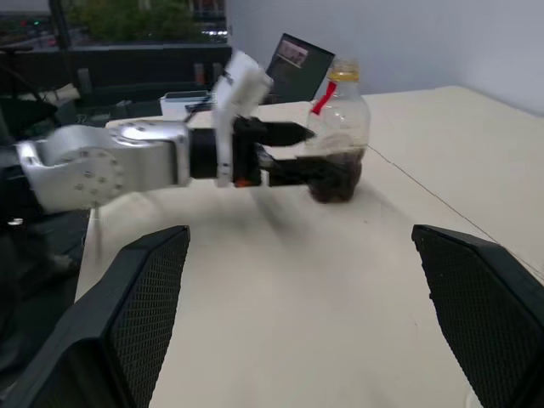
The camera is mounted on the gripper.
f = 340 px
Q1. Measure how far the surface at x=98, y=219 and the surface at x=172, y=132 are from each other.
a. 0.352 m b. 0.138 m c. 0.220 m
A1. b. 0.138 m

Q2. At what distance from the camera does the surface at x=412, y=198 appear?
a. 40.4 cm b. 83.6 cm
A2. a. 40.4 cm

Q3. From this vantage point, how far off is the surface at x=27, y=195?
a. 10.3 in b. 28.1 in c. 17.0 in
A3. a. 10.3 in

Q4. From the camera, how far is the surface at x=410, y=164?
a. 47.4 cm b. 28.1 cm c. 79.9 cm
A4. a. 47.4 cm

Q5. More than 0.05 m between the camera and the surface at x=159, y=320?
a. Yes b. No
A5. a. Yes

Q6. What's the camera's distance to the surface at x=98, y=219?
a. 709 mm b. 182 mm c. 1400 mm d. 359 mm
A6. d. 359 mm

